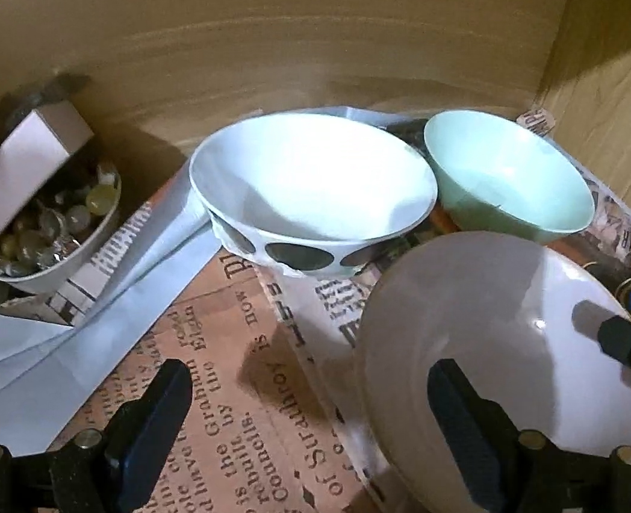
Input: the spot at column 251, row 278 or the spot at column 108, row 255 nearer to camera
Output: the spot at column 108, row 255
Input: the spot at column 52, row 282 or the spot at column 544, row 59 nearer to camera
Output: the spot at column 52, row 282
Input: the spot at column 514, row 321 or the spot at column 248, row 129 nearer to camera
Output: the spot at column 514, row 321
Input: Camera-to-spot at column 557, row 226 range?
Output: approx. 23.7 centimeters
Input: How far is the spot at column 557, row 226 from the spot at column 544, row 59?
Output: approx. 19.3 centimeters
